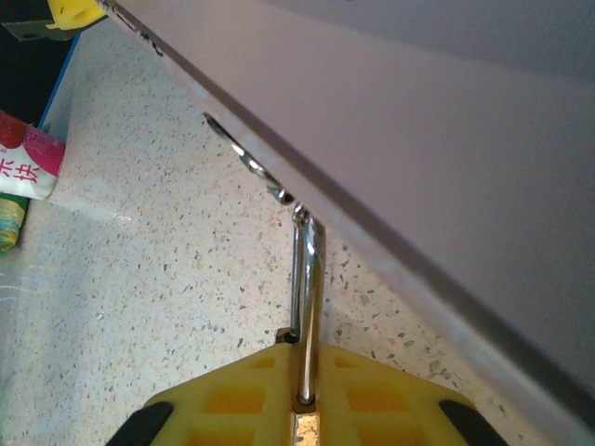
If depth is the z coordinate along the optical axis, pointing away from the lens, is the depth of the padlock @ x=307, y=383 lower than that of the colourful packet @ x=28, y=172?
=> yes
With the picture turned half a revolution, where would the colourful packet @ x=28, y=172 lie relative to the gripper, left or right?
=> right
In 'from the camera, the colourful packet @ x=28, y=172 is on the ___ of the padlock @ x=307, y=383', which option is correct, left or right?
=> left
